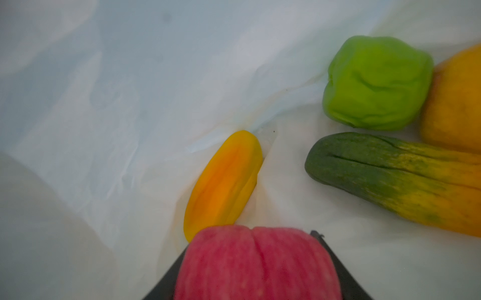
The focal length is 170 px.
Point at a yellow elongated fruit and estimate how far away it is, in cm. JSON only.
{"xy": [226, 181], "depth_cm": 17.3}
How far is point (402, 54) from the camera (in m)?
0.12
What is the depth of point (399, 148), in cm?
12.2
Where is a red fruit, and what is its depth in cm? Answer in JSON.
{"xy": [257, 265], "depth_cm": 6.2}
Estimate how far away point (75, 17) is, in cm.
29.5
